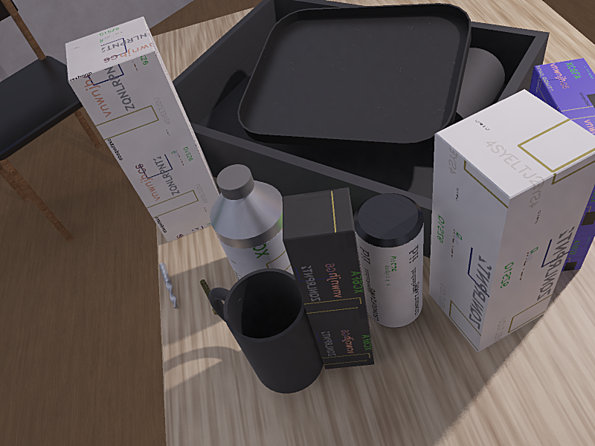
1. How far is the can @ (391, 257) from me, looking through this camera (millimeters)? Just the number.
382
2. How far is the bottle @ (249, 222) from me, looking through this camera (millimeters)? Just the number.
442
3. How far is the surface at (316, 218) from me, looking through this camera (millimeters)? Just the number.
317
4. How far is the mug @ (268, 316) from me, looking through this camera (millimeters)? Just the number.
464
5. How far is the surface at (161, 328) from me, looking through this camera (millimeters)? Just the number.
518
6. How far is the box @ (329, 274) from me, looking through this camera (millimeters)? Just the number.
342
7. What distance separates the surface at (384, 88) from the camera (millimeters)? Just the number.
574
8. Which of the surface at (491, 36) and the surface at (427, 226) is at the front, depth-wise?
surface at (427, 226)
